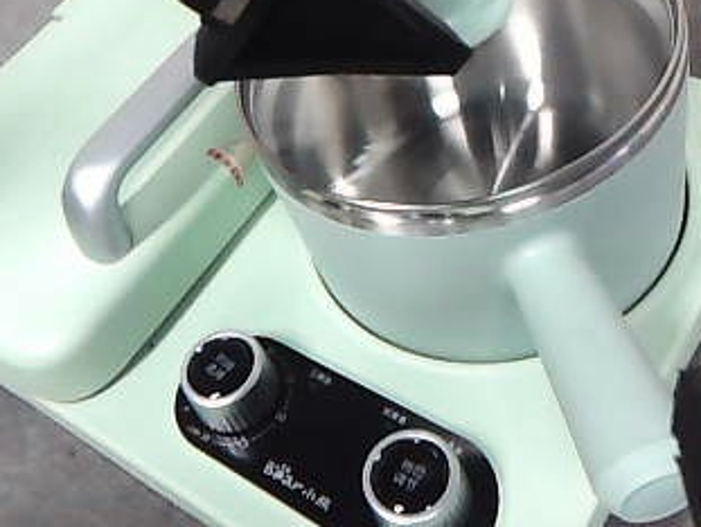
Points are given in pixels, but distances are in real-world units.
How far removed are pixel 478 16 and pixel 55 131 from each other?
9.01 inches

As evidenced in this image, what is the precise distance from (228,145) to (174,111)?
34 millimetres

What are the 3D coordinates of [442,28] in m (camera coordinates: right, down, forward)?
(0.029, -0.074, 0.316)

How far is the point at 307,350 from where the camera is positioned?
0.40 meters

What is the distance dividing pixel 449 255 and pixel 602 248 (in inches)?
2.09

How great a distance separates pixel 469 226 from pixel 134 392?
6.58 inches

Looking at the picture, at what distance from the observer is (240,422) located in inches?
14.98

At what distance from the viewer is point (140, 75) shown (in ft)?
1.55

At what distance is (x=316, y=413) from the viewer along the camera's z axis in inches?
15.04

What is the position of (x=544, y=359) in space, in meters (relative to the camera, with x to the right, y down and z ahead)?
(0.059, 0.029, 0.317)

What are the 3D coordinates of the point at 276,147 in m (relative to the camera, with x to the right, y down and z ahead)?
(-0.027, -0.041, 0.360)

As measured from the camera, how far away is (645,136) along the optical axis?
0.32 m

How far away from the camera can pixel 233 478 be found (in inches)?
14.86

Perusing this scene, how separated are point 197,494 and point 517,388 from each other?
12.2 cm

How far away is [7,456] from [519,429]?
0.25m

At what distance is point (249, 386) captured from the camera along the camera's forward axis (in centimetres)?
37.6

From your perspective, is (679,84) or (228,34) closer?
(228,34)

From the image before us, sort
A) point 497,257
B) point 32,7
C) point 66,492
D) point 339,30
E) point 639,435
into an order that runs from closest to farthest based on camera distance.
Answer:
point 639,435 < point 339,30 < point 497,257 < point 66,492 < point 32,7

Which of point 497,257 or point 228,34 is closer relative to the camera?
point 228,34

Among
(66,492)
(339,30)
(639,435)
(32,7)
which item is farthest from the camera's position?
(32,7)

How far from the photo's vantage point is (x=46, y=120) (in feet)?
1.55

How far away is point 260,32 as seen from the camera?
29.9 cm

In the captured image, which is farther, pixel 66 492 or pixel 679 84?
pixel 66 492
